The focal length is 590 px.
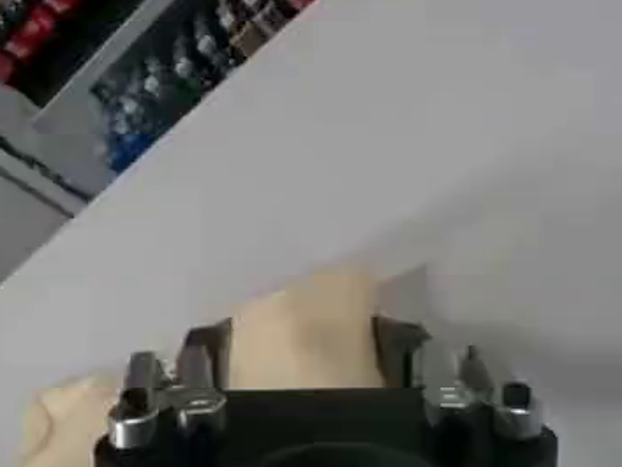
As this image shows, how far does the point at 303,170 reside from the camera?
13.63 inches

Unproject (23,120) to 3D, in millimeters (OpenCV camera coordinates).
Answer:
(-657, -257, 1300)

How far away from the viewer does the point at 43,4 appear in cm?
115.5

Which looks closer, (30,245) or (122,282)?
(122,282)

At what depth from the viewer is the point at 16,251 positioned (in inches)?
93.32

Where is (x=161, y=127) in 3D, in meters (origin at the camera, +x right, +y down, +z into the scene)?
(-0.356, -0.250, 1.366)

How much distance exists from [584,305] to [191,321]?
0.221 metres

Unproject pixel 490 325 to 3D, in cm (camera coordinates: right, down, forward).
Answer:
(6.5, 3.3, 21.4)

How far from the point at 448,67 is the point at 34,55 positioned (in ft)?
3.861

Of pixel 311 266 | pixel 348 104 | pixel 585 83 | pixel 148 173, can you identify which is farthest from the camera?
pixel 148 173

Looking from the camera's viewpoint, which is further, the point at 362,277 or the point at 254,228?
the point at 254,228

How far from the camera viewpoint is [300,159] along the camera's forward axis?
355mm

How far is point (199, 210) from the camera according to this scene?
40.6 cm

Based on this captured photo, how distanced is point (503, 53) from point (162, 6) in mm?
1016

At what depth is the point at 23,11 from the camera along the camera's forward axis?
1159 millimetres

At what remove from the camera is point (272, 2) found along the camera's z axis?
1.195 metres

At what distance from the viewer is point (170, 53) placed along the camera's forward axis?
1.367m

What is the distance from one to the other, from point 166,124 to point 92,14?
286 millimetres

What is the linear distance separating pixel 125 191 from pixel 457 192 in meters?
0.351

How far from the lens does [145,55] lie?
1425mm

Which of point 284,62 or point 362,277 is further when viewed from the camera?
point 284,62

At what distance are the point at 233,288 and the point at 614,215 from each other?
20.0 centimetres

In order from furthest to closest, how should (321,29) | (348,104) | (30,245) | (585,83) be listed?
1. (30,245)
2. (321,29)
3. (348,104)
4. (585,83)
